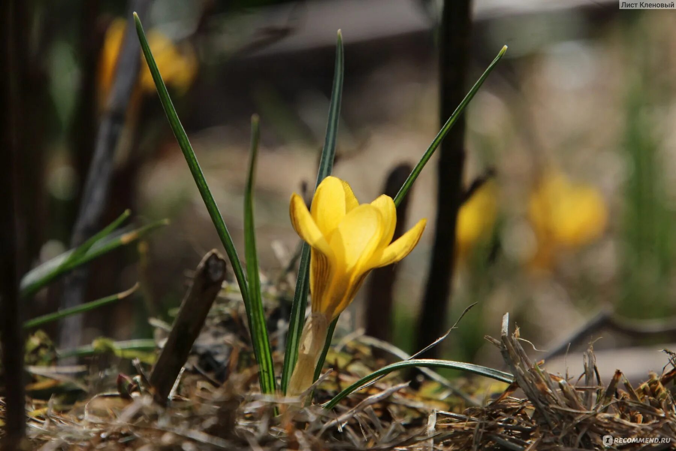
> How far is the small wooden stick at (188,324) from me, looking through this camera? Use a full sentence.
The small wooden stick at (188,324) is at a depth of 27.8 centimetres.
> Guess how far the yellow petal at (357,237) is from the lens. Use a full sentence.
The distance between the lens and the yellow petal at (357,237) is 26.4 centimetres.
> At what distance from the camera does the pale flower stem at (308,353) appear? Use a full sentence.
From the viewpoint of this photo, the pale flower stem at (308,353) is 27.6 centimetres away.
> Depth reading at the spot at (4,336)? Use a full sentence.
The spot at (4,336) has a depth from the camera of 23.5 centimetres.
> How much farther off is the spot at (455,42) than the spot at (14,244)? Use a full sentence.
The spot at (455,42) is more remote from the camera than the spot at (14,244) by 12.1 centimetres.
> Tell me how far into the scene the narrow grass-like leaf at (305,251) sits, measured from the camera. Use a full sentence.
The camera sees the narrow grass-like leaf at (305,251) at a depth of 29.9 centimetres.
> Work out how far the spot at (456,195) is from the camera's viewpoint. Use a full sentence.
The spot at (456,195) sits 36.5 centimetres from the camera.
